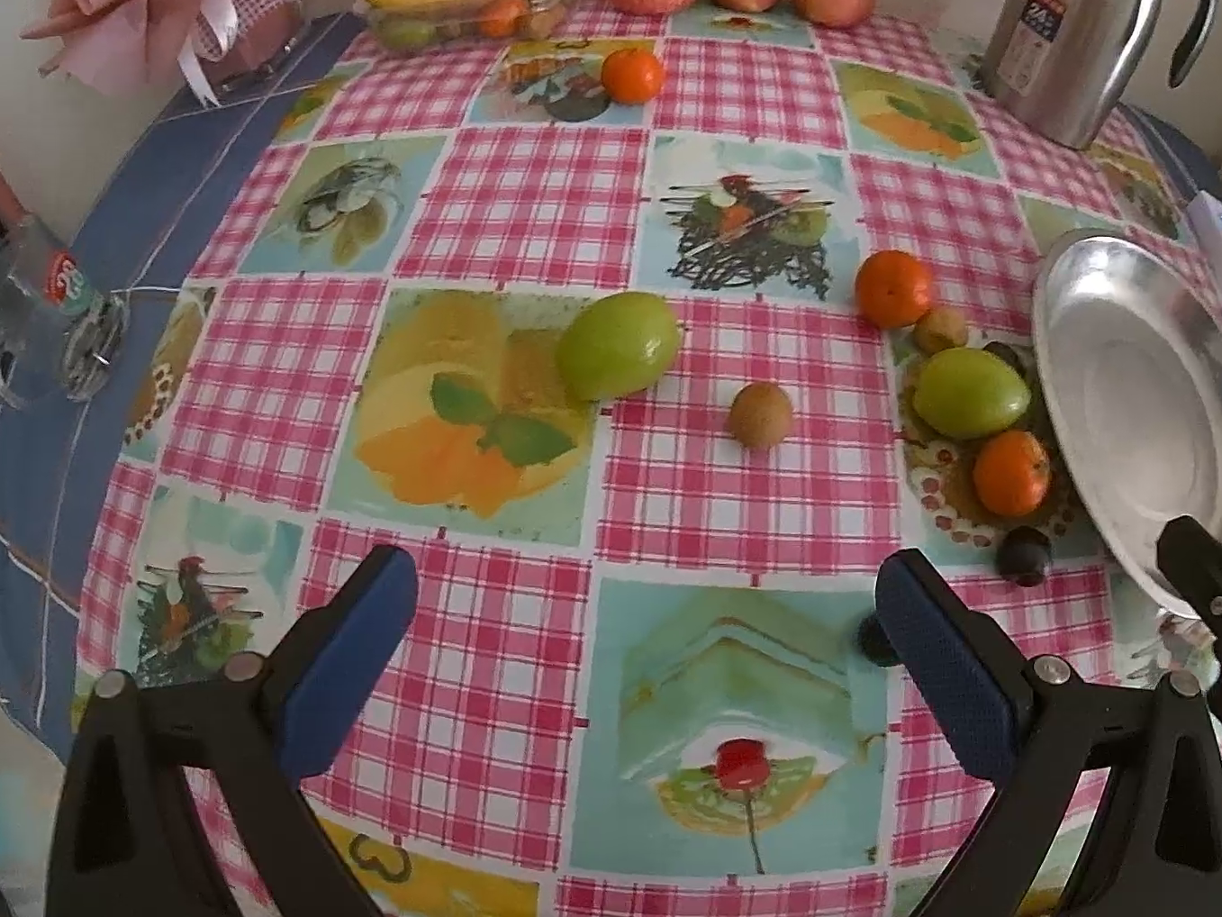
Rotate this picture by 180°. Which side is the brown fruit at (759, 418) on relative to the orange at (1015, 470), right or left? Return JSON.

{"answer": "right"}

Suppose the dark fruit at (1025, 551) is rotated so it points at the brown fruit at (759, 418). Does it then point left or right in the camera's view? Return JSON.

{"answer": "left"}

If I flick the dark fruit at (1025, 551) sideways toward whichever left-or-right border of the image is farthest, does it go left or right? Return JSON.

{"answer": "left"}

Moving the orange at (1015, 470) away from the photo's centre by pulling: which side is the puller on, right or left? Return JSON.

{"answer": "right"}

